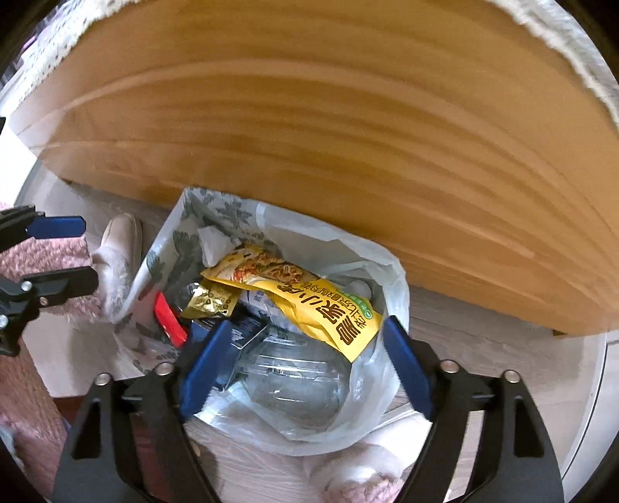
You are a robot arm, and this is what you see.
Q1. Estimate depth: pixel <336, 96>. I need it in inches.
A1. Approximately 3.7 in.

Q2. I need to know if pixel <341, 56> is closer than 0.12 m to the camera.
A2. Yes.

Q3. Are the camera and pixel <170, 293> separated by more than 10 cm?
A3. Yes.

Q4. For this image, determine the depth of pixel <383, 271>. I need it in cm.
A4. Approximately 19.8 cm.

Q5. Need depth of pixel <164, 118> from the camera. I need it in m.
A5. Approximately 0.138 m.

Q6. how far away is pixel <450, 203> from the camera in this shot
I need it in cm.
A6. Approximately 13.6 cm.

